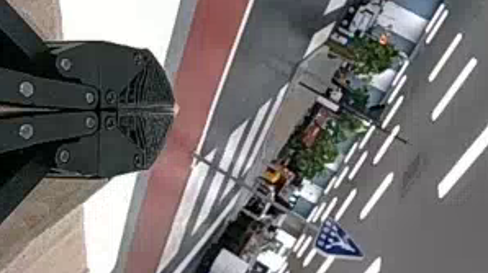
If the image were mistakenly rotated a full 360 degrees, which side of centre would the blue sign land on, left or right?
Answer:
Right
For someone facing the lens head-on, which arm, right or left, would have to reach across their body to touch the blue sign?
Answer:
Right
